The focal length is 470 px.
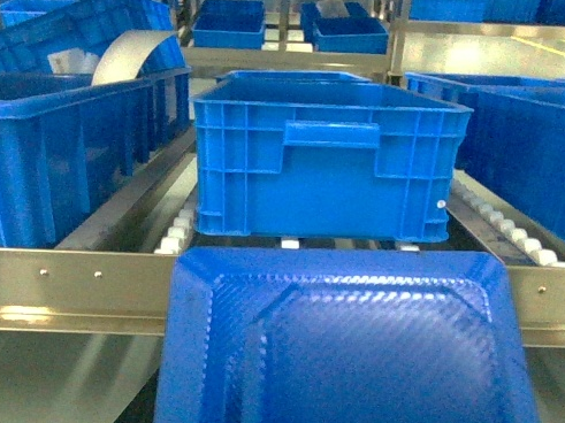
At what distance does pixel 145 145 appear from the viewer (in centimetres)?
86.3

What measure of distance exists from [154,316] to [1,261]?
0.17m

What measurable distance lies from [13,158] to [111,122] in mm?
246

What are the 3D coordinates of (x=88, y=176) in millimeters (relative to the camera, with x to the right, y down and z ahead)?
(-249, -45, 595)

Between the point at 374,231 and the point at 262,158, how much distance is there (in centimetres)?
16.2

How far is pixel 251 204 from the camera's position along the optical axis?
1.808 ft

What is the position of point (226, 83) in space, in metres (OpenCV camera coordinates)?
(-0.098, -0.221, 0.815)

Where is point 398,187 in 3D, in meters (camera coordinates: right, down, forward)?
(0.134, -0.027, 0.544)

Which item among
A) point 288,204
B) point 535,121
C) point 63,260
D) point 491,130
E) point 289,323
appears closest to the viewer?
point 289,323

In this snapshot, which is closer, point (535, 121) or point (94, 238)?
point (94, 238)

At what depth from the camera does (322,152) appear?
0.53 m

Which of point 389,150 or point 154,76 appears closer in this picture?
point 389,150

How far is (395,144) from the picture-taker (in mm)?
524

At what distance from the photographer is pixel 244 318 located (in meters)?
0.07

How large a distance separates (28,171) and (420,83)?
3.150 ft

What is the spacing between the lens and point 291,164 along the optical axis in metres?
0.54

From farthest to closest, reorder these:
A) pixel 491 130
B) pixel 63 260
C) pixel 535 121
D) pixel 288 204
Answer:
pixel 491 130 > pixel 535 121 > pixel 288 204 > pixel 63 260

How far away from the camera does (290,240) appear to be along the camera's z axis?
1.860 ft

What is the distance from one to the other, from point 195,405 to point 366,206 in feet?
1.64

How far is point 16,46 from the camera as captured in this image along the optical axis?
90.0 centimetres

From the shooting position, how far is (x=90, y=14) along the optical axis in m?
0.89

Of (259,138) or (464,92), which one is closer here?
(259,138)

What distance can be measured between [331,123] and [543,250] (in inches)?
12.22
